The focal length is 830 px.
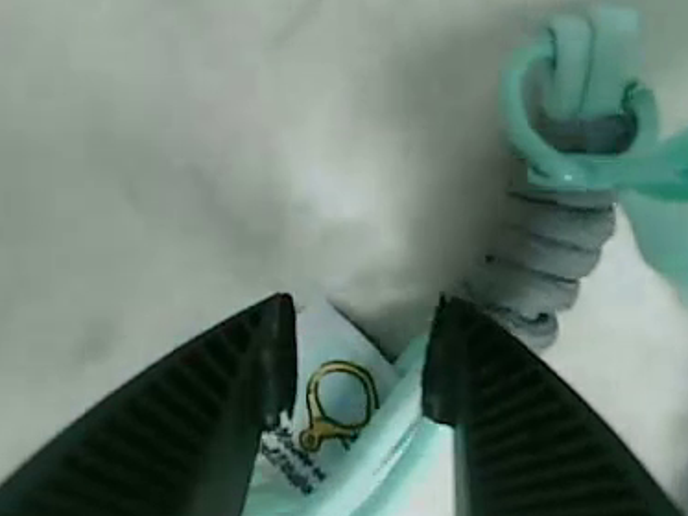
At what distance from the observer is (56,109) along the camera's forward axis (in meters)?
0.147

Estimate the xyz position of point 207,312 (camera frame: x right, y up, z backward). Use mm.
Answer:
(-26, -10, -161)

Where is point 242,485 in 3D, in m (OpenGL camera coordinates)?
(-0.014, -0.031, -0.118)

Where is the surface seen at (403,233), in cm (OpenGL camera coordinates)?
(1.1, 0.5, -15.7)

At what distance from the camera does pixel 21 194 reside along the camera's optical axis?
0.153 metres

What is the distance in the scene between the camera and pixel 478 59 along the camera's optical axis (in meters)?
0.146

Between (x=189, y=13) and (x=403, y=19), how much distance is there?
37 millimetres

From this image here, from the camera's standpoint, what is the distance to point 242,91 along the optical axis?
147mm

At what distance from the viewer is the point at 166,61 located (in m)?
0.145

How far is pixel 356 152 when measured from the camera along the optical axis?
151 millimetres

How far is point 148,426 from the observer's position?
0.340 feet

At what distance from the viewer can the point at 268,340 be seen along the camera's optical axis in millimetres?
123

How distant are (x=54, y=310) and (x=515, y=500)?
0.338 ft

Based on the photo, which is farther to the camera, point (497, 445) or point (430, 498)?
point (430, 498)

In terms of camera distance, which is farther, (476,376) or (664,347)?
(664,347)

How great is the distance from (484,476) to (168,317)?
0.274 ft

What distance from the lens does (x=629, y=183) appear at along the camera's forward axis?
0.398 ft

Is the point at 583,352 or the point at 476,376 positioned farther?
the point at 583,352

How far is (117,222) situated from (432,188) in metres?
0.059

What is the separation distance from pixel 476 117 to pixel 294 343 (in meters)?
0.053

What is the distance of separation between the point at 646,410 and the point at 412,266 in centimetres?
5.7
